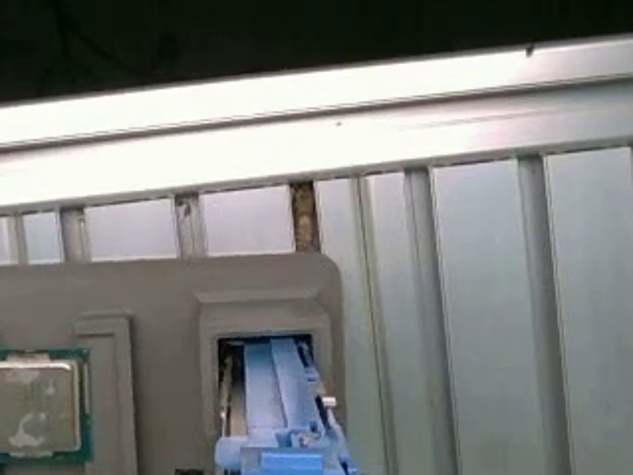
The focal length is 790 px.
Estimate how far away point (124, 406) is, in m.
0.26
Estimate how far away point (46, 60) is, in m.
1.09
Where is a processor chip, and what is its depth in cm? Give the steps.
Location: (34, 408)
Edges: (32, 352), (32, 460)
Apparent span = 460 - 352 = 108 px
Real span ≈ 3.5 cm
Depth = focal length * real span / apparent span = 790 * 3.5 / 108 = 25.6 cm
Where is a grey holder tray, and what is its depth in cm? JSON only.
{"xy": [2, 303], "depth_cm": 26.2}
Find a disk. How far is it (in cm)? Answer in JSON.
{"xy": [280, 412], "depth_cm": 17.1}
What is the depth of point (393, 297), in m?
0.27
